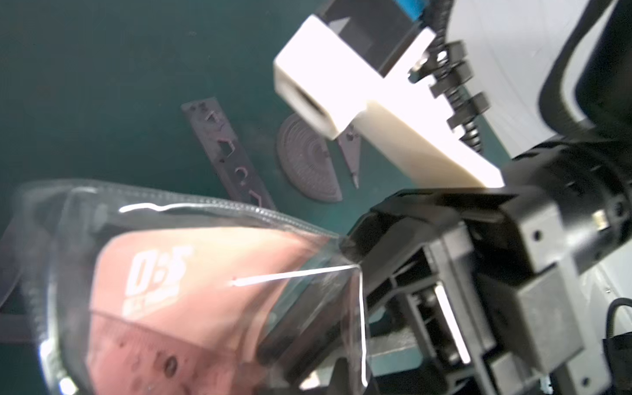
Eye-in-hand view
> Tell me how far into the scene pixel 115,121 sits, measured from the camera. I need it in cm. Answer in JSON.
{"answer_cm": 23.8}
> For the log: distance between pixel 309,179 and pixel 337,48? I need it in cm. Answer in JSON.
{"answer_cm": 19.3}
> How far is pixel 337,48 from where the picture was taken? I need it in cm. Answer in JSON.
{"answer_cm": 9.9}
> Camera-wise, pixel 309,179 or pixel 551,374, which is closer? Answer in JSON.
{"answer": "pixel 551,374"}
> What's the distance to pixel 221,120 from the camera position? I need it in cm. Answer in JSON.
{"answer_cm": 27.3}
